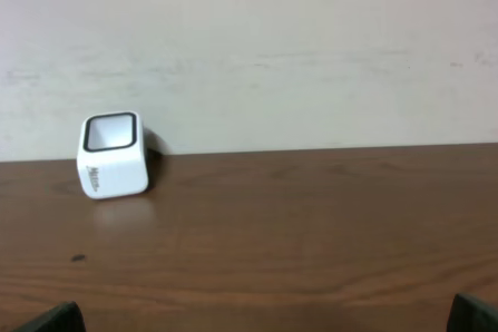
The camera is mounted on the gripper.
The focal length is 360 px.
Prompt: Planning a pinch grasp on the small white box: how wide is it? No need to be exact.
Response: Approximately 9 cm.

Prompt: Let me know the depth of the small white box. No need to be exact.
Response: Looks like 47 cm.

